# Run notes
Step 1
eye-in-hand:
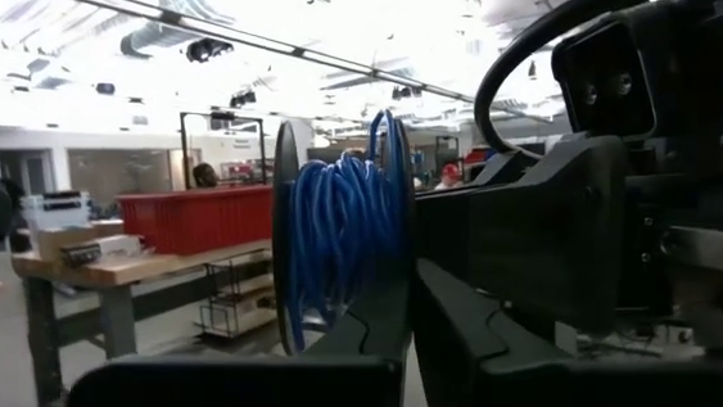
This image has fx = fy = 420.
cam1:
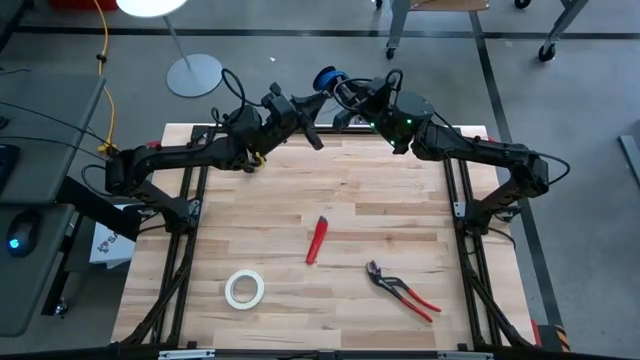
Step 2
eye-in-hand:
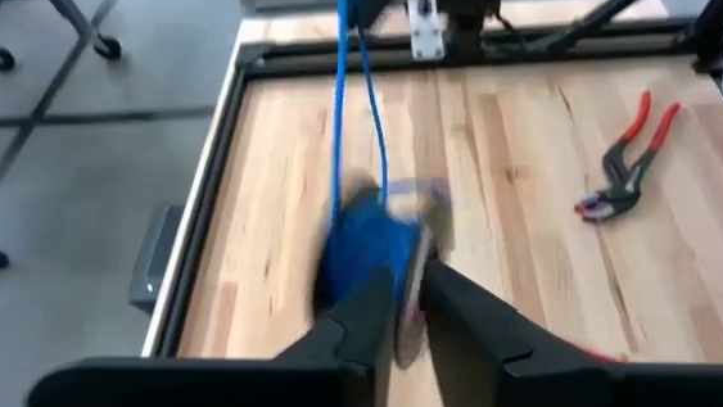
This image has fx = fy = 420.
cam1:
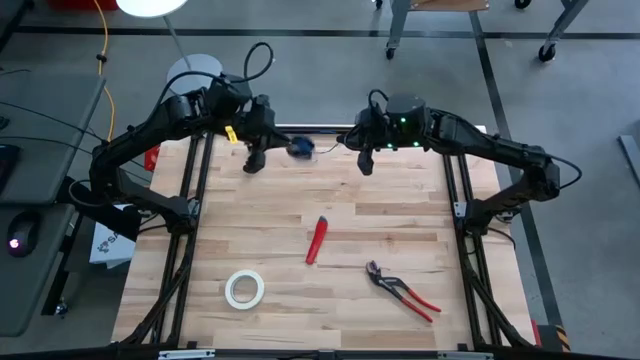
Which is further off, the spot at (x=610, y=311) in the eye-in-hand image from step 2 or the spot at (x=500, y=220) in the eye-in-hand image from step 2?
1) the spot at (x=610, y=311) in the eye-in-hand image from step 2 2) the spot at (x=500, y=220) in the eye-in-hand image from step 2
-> 2
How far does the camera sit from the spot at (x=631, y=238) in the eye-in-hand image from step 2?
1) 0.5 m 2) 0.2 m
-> 1
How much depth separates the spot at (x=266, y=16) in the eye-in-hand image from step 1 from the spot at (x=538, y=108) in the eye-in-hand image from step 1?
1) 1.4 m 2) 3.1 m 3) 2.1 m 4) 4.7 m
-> 1
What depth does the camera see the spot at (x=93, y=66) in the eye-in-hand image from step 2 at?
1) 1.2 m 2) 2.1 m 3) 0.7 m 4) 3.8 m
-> 2
